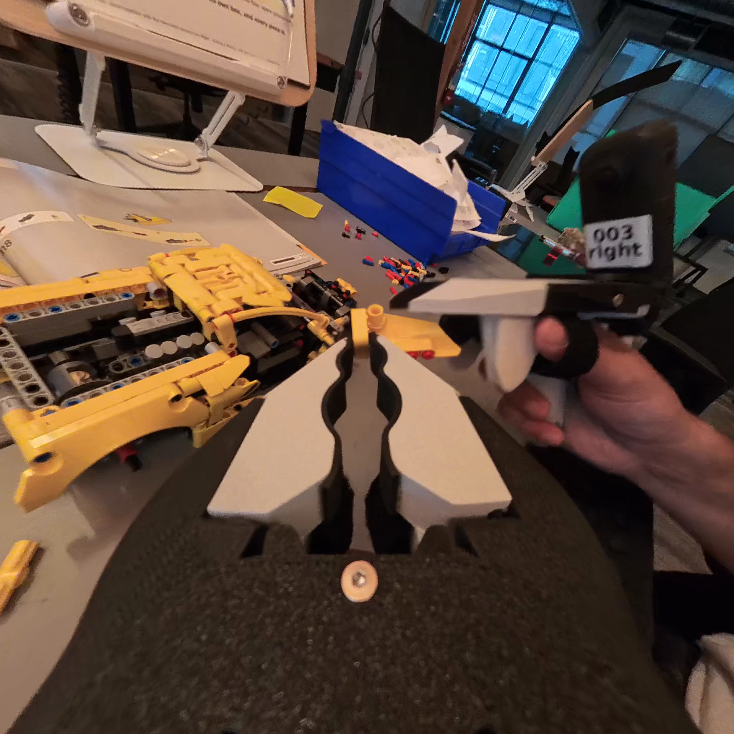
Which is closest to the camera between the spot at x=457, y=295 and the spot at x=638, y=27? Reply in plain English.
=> That's the spot at x=457, y=295.
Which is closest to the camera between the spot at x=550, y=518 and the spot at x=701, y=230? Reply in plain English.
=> That's the spot at x=550, y=518.
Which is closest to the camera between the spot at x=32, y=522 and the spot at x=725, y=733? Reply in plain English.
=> That's the spot at x=32, y=522.
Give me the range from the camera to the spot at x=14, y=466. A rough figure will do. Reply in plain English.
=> Somewhere near 15 centimetres.
